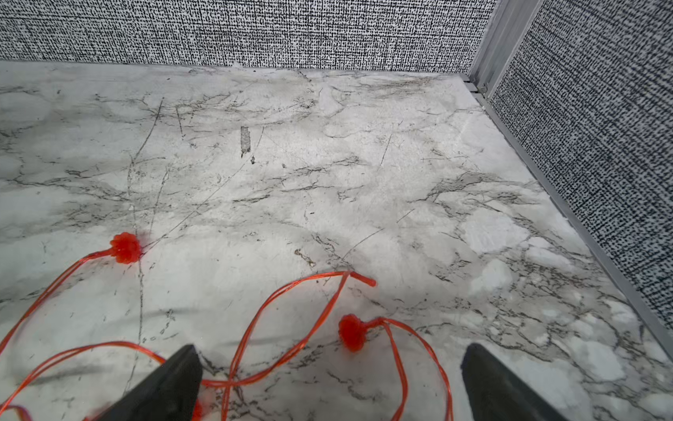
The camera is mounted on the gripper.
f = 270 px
- Distance between pixel x=374, y=91 and pixel x=468, y=58 please
Measure in m.
- About 0.19 meters.
- Find the distance between pixel x=357, y=259 and pixel x=377, y=149. Measure in m.
- About 0.13 meters.
- Does the gap between the lens and pixel x=468, y=58 exceed 0.25 meters? True or false?
- True.
- How far into the scene is pixel x=81, y=94, counting from the camera (m)?
- About 0.30 meters.
- i need the depth for pixel x=303, y=272
Measure in m.
- About 0.19 meters.
- Depth of pixel x=357, y=259 from the viewer (m)?
- About 0.20 meters.
- Say the depth of pixel x=374, y=91. Measure in m.
- About 0.35 meters.
